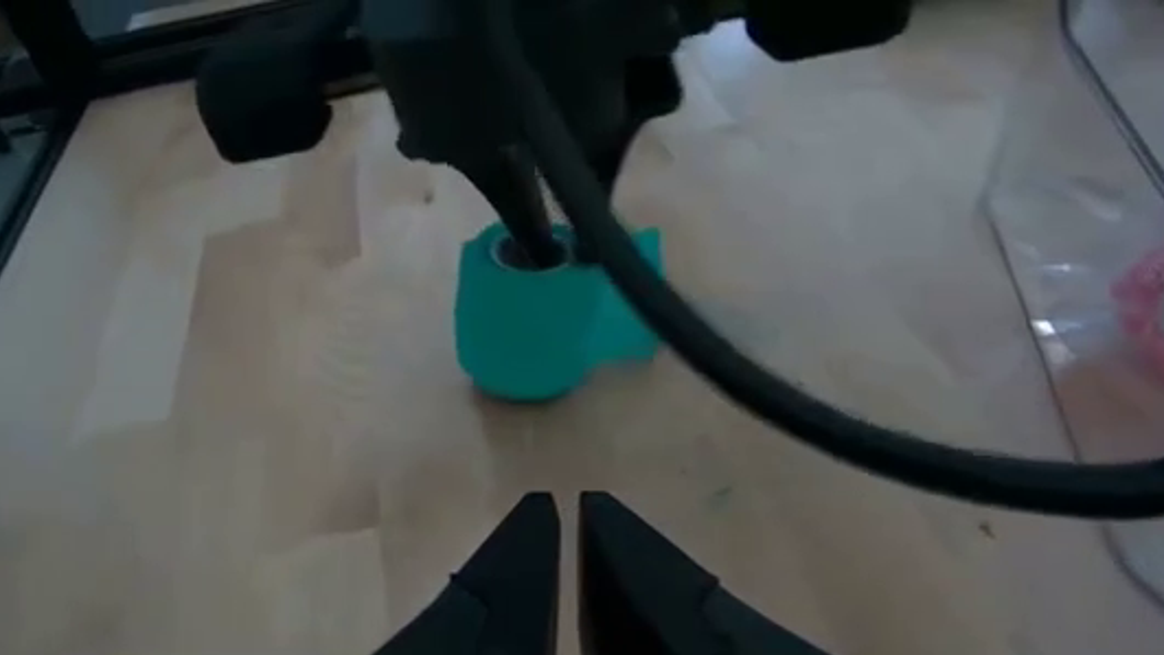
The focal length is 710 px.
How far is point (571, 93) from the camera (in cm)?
15.1
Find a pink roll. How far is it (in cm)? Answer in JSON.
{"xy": [1147, 292], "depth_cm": 27.5}
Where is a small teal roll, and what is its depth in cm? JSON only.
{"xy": [549, 325], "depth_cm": 25.0}
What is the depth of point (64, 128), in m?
0.512
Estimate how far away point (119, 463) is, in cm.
28.5
